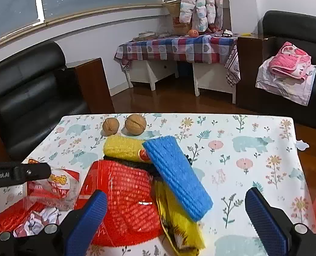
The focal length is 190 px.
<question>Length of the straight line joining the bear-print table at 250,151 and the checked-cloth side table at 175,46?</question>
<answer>About 139.2 cm apart.</answer>
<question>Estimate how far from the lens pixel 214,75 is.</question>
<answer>It's about 140.4 cm away.</answer>
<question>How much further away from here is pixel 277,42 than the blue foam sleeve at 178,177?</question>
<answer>My estimate is 101.5 cm.</answer>
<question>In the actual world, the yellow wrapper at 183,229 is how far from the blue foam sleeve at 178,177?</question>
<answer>Best guess: 4.8 cm.</answer>
